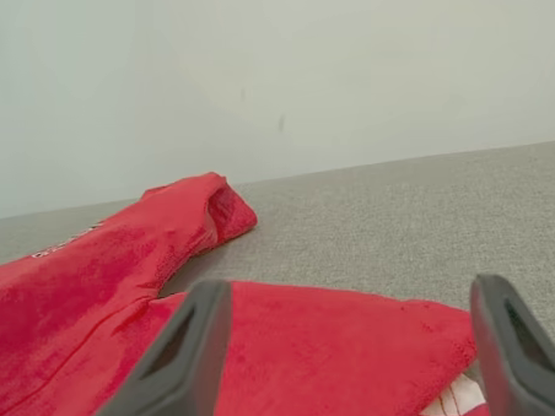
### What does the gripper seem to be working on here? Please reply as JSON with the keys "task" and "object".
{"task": "handling or folding fabric", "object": "soft red cloth"}

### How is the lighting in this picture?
The lighting is soft and fairly even, with no harsh shadows.

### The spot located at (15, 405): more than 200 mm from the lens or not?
yes

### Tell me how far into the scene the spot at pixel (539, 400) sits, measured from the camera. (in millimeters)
77 mm

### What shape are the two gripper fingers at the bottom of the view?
They are long and tapered, narrowing towards rounded, blunt tips.

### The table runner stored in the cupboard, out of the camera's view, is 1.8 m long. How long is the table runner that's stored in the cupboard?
The table runner in the cupboard is 1.8 m long.

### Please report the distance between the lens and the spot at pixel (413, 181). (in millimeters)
423 mm

